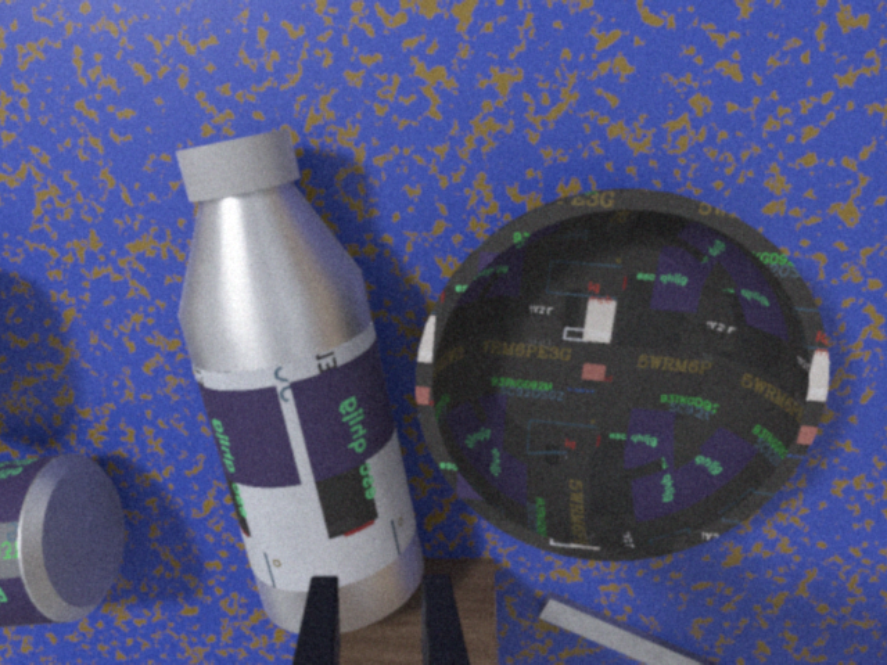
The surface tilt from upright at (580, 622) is 90 deg.
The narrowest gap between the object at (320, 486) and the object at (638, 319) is 0.010 m.
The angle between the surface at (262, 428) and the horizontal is 6 deg.
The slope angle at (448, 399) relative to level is 70 deg.
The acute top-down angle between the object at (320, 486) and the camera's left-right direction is 80 deg.
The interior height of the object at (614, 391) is 0.031 m.
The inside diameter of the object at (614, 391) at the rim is 0.095 m.
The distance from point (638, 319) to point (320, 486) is 0.104 m.
